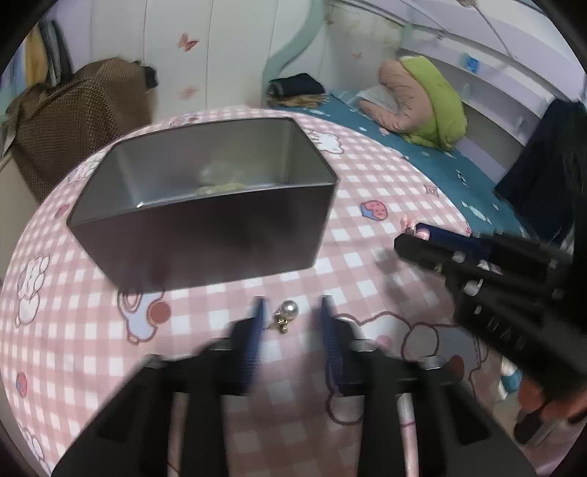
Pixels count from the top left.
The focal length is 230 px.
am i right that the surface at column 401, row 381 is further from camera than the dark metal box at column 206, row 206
nope
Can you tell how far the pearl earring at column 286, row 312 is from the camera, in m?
I'd estimate 0.126 m.
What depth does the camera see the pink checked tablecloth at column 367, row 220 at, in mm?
It's about 191 mm away.
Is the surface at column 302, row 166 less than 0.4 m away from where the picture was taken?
yep
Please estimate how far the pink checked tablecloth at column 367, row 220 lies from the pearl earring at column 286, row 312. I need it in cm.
My estimate is 11.2 cm.
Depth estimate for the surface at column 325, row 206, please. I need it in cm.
Approximately 11.2 cm.
